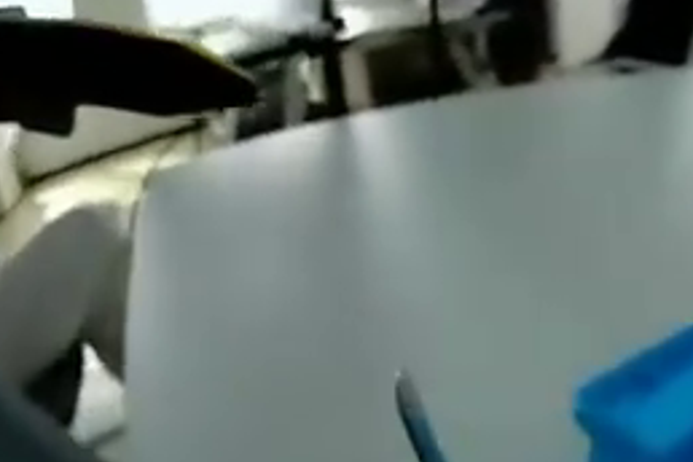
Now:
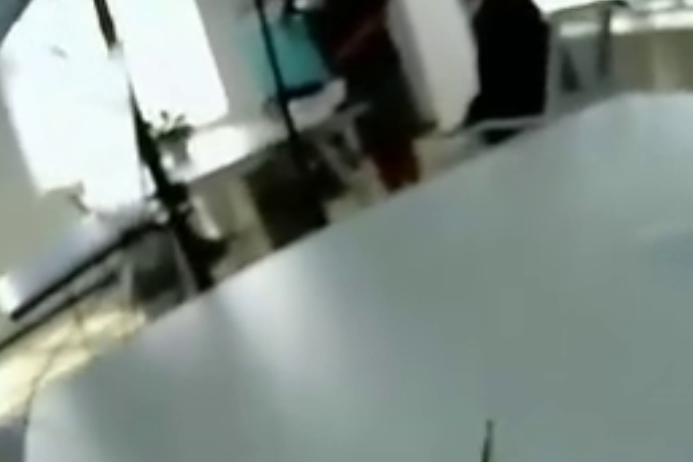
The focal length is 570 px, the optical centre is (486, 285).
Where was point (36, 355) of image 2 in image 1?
[110, 178]
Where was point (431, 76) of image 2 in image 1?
[564, 13]
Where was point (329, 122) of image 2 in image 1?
[467, 21]
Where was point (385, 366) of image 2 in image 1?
[564, 196]
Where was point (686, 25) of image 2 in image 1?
out of view
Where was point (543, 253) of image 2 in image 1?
out of view
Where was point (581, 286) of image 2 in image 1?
out of view
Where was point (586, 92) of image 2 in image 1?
out of view
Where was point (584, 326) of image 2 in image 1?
out of view
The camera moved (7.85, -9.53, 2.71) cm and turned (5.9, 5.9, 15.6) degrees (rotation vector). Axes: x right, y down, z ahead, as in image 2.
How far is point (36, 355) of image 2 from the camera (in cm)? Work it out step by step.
In image 1: (110, 178)
Lens distortion: too large to triangulate
Depth ≈ 271.2 cm
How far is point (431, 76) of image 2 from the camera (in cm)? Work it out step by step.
In image 1: (564, 13)
Lens distortion: too large to triangulate
Depth ≈ 411.4 cm
